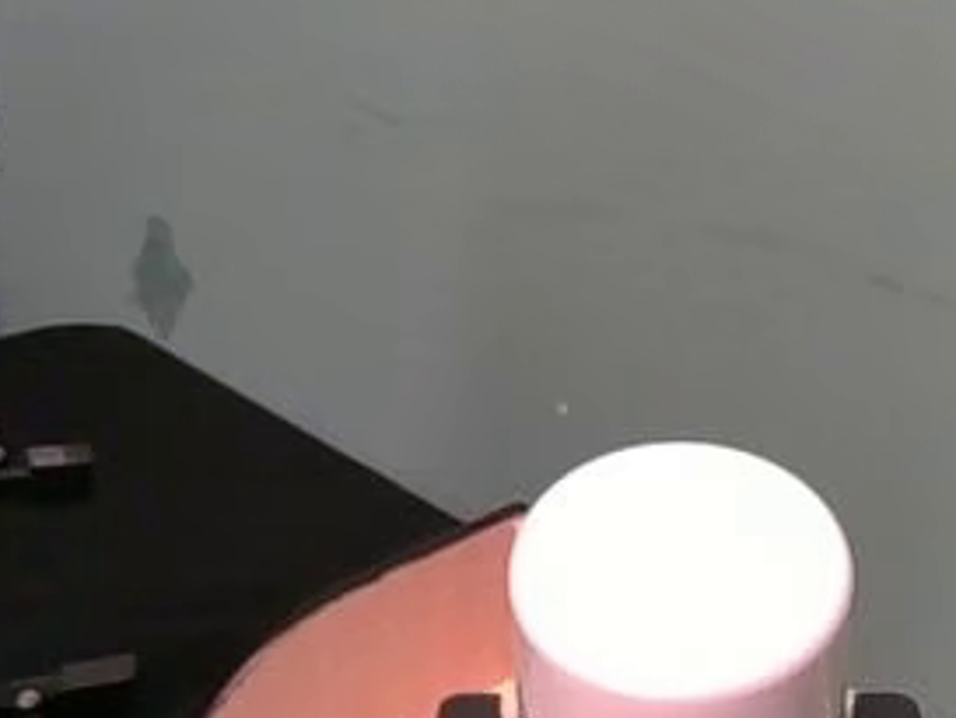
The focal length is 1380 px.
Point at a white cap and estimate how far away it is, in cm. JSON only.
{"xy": [681, 576], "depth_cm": 13.5}
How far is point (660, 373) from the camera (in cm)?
55.0
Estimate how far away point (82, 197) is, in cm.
85.9
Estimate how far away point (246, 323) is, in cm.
76.2
